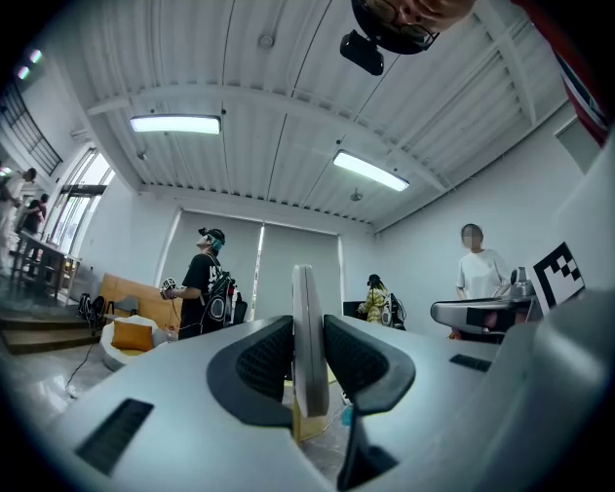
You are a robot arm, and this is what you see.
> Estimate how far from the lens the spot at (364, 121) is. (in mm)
Approximately 1470mm.
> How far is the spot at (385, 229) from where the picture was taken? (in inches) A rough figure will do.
It's roughly 155in from the lens.
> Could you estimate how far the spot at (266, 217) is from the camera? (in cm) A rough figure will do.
323cm, roughly.
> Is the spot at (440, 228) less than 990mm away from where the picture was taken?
no
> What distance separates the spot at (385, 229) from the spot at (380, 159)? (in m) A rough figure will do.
About 2.39m apart.
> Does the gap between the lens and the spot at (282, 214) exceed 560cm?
no
